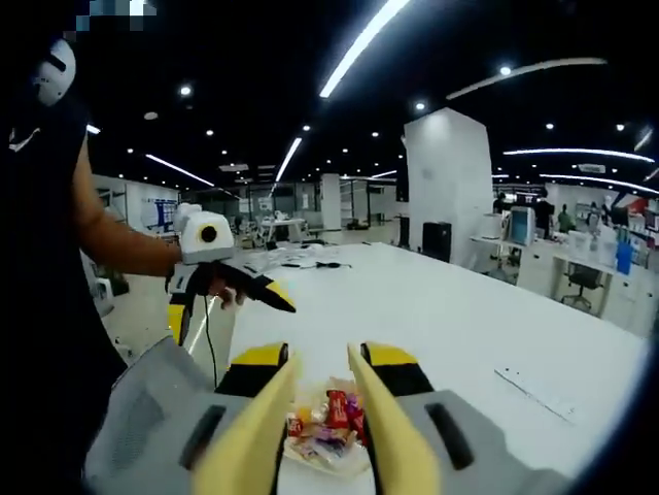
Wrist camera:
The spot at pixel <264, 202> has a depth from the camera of 5793 millimetres.
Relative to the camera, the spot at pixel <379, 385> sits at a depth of 62 millimetres.
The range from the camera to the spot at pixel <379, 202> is 5344 millimetres.
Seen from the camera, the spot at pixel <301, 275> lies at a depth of 1136 millimetres.
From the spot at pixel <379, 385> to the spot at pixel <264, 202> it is 6142 millimetres.
